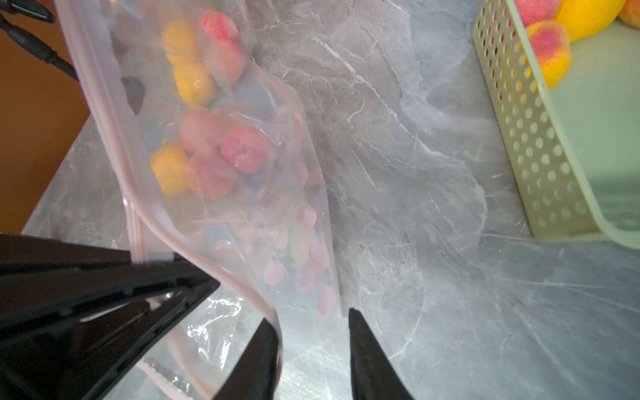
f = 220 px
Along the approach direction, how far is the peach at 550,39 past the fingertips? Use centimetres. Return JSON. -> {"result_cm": 19.5}
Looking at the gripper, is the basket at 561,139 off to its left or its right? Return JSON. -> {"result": "right"}
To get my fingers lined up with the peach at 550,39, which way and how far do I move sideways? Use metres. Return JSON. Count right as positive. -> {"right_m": 0.227}
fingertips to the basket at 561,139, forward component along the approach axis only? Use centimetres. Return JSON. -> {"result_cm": 10.9}
